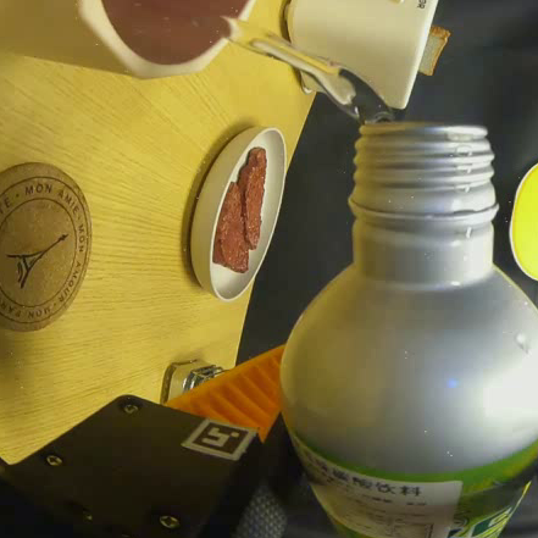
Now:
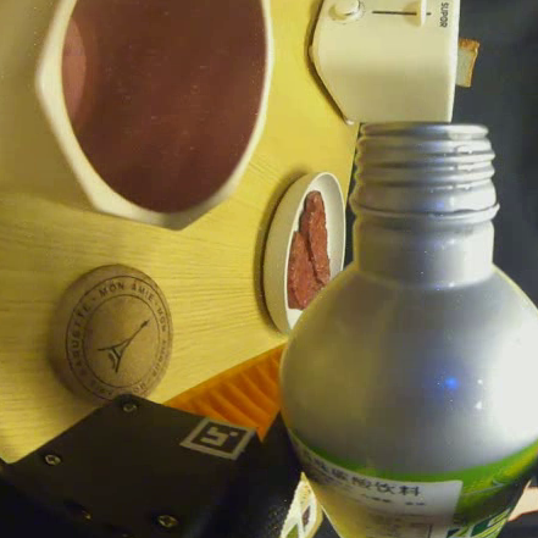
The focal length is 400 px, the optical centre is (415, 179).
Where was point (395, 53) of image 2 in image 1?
[369, 25]
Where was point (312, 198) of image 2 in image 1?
[256, 153]
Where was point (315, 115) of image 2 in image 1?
[275, 72]
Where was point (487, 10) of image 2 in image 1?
[462, 10]
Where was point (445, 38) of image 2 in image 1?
[420, 20]
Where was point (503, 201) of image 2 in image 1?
hidden
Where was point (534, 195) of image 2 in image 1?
hidden
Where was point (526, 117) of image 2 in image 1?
[477, 119]
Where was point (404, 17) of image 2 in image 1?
out of view
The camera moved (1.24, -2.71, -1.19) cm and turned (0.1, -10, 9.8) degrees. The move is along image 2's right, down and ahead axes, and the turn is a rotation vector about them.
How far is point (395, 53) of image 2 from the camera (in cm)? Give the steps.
Same point in image 1: (369, 25)
Lens distortion: too large to triangulate
Estimated depth: about 42.3 cm
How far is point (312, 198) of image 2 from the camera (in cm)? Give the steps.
Same point in image 1: (256, 153)
Lens distortion: too large to triangulate
Estimated depth: about 40.0 cm
